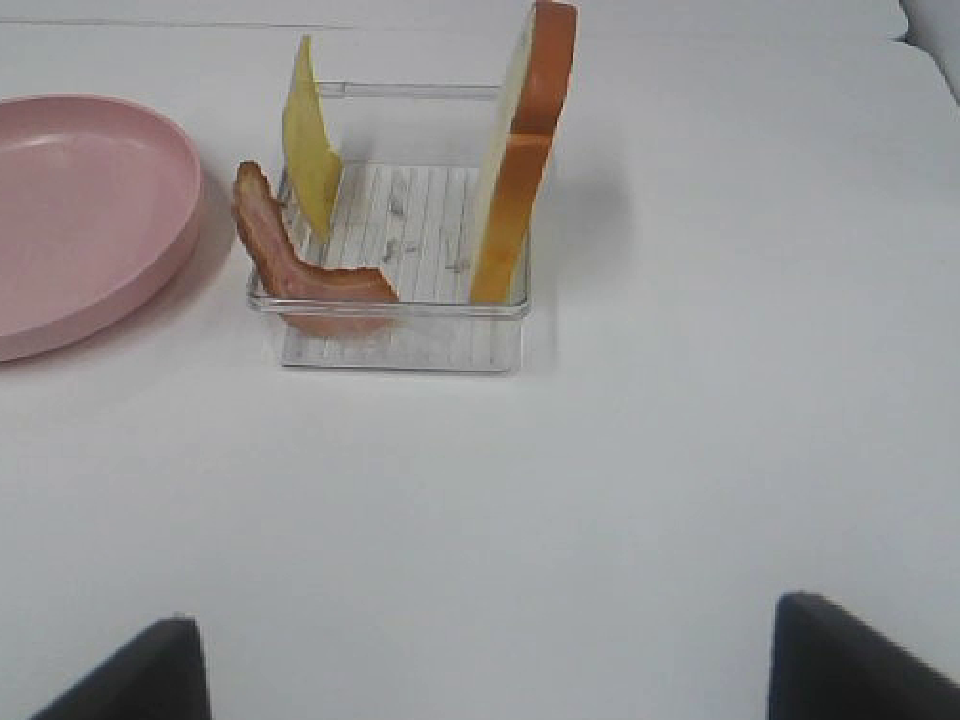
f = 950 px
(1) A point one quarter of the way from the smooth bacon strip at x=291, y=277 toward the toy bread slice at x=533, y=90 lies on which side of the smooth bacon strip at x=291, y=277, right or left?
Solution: right
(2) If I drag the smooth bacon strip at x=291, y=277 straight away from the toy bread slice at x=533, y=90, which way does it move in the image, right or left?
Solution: left
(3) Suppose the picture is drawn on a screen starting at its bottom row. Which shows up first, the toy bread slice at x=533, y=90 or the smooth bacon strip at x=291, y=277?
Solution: the smooth bacon strip
